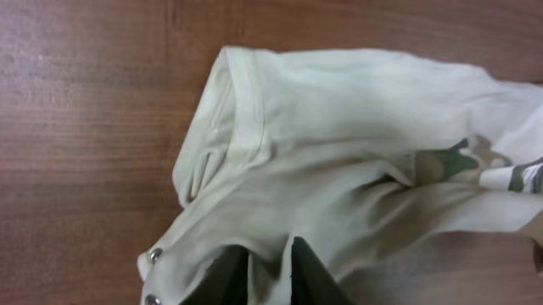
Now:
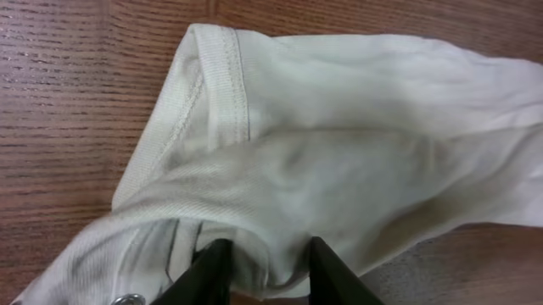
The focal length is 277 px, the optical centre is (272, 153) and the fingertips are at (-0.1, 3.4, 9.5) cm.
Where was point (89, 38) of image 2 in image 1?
[158, 54]
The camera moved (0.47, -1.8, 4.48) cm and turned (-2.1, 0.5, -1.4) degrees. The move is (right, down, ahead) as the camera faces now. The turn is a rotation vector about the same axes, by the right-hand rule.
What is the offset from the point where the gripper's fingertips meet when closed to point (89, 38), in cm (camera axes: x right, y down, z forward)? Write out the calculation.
Same point in image 1: (158, 54)
Lens distortion: small
With the camera's turn undone = (158, 54) rotated by (2.1, -0.5, 1.4) degrees = (156, 39)
Shift in x = 156 - 89 = 67 px
Pixels from centre = 156 - 272 = -116 px
Depth = (focal length * move right - pixels from centre * move ahead) / shift = (277 * 0.47 - (-116) * 4.48) / 67 = (130.19 - (-519.68)) / 67 = 649.87 / 67 = 9.7 cm
Right of the camera = (x - centre x) * depth / focal length = (89 - 272) * 9.7 / 277 = -6.4 cm
Down from the camera = (y - centre y) * depth / focal length = (38 - 153) * 9.7 / 277 = -4.0 cm
Offset = (right, down, depth) - fingertips = (-6.4, -4.0, 9.7) - (-0.1, 3.4, 9.5) = (-6.3, -7.4, 0.2) cm
Would the fingertips close on that exact spot? no
